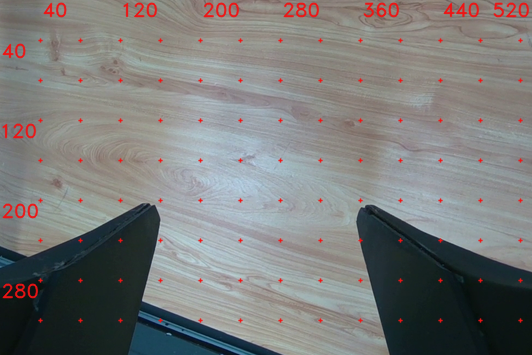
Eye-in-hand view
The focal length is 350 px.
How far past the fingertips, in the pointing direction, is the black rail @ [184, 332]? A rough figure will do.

about 3 centimeters

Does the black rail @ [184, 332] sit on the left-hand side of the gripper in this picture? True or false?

true

